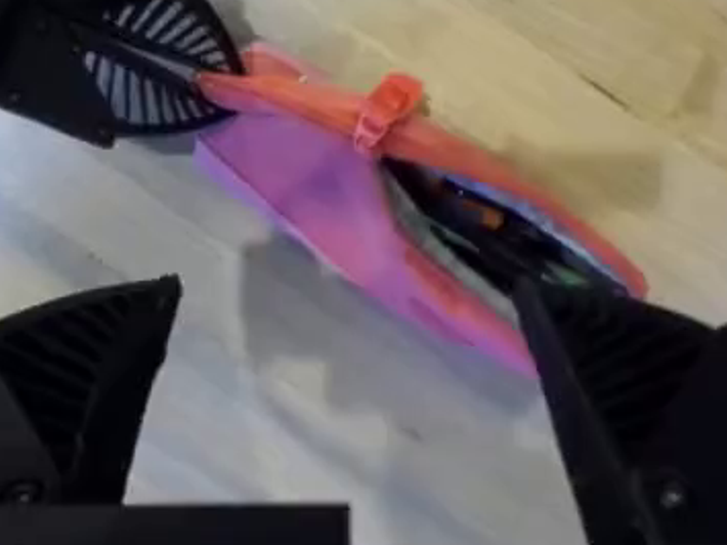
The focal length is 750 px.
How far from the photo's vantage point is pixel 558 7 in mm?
391

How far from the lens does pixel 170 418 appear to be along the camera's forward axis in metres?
0.422

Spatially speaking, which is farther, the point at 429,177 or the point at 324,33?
the point at 324,33

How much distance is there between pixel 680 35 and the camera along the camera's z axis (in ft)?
1.283

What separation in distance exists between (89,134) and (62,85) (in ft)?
0.069

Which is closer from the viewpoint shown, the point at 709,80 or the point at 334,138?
the point at 334,138

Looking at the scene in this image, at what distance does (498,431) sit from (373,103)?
0.675 ft

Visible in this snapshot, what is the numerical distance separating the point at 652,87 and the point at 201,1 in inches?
9.30

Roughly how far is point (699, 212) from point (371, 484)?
230mm

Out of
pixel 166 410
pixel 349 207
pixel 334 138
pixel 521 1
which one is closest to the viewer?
pixel 334 138

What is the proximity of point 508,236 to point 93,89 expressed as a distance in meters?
0.187

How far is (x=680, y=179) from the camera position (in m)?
0.399

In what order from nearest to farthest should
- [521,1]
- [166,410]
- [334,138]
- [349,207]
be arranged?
[334,138], [349,207], [521,1], [166,410]

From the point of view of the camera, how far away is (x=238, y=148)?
0.357 metres

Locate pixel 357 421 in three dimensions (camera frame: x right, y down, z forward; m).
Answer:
(-0.004, 0.082, 0.419)

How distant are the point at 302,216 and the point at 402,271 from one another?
5.6cm

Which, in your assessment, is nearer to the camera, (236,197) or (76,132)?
(76,132)

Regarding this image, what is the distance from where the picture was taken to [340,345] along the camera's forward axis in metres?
0.414

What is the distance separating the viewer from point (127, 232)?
41.0 centimetres

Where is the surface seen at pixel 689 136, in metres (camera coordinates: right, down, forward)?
(0.171, -0.072, 0.397)

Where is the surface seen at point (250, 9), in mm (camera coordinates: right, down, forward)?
(-61, -142, 394)

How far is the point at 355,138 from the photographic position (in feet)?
0.981

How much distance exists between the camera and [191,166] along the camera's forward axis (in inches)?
15.92
